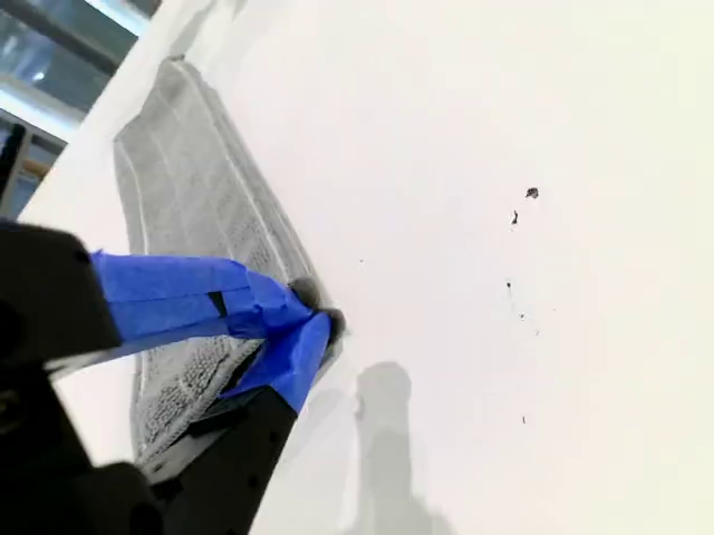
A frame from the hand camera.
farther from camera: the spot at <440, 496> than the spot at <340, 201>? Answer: no
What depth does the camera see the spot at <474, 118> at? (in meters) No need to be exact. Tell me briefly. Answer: 0.17 metres from the camera.
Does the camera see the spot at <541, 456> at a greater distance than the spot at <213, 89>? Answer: no
